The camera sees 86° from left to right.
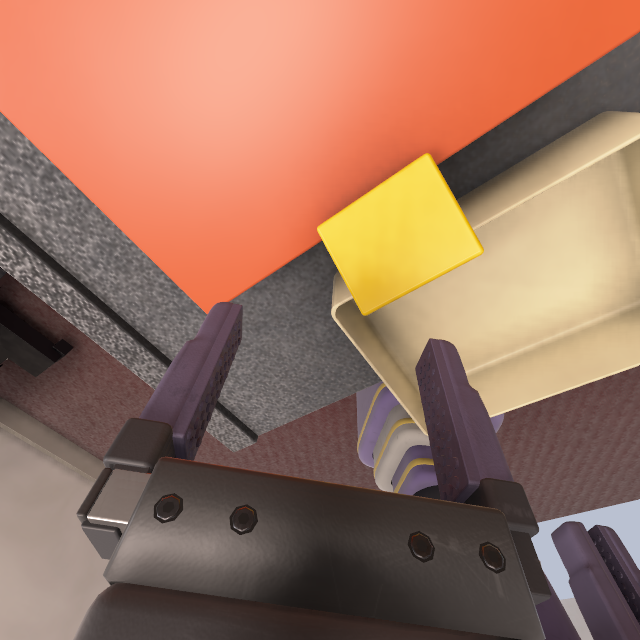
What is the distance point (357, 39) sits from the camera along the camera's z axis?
0.14 meters

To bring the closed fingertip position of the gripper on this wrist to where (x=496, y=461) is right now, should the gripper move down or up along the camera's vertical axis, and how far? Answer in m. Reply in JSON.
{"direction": "down", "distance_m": 0.030}

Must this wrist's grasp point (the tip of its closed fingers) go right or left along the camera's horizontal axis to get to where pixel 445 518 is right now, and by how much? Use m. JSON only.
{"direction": "right", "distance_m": 0.019}

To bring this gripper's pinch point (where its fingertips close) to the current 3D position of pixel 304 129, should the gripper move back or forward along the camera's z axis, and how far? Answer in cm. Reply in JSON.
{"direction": "forward", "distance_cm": 3.1}

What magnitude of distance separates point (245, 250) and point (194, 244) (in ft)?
0.10

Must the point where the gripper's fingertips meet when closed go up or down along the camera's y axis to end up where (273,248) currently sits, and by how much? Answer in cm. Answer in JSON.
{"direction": "up", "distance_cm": 4.8}

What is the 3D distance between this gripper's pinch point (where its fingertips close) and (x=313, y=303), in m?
0.19

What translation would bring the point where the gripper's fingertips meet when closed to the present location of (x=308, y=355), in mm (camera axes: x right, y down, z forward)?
(-17, 30, 220)

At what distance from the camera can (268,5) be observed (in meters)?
0.14

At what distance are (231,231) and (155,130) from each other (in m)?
0.06

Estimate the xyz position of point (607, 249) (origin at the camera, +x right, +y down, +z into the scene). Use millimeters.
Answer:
(226, -55, 268)

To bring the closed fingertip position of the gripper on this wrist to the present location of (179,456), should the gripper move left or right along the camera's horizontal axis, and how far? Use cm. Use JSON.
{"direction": "left", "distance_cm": 4.0}

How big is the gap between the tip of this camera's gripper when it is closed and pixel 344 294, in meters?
0.12

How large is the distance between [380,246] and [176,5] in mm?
129

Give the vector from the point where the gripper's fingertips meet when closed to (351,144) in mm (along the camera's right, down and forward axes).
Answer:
(10, -91, 33)

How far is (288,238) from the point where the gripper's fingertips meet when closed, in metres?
0.08

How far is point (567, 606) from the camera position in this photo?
2257mm

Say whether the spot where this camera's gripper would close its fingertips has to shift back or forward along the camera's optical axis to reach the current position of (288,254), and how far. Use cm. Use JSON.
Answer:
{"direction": "forward", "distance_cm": 6.6}

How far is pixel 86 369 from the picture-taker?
139.3cm

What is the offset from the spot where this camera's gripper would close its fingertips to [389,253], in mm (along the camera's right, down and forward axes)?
(27, -37, 26)
